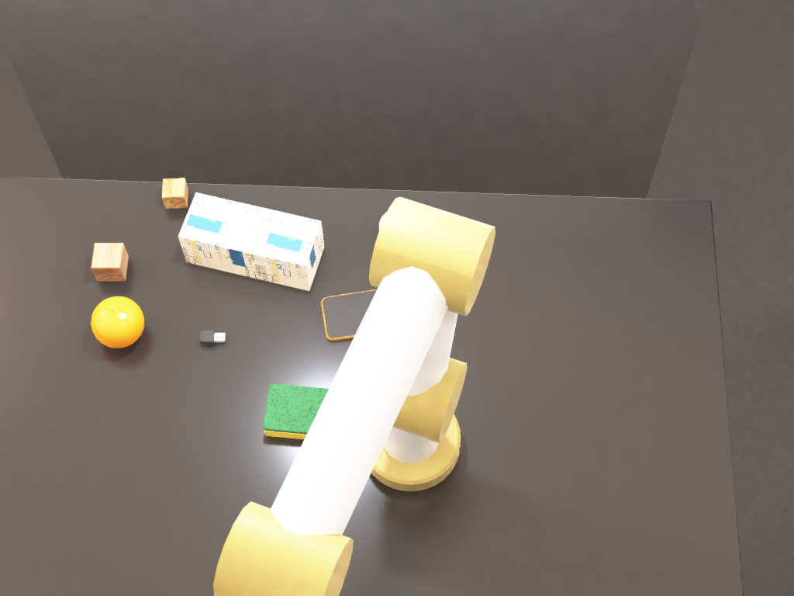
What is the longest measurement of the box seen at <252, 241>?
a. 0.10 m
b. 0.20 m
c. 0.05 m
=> b. 0.20 m
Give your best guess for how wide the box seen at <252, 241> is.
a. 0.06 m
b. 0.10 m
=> b. 0.10 m
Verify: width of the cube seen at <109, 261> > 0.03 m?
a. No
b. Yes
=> b. Yes
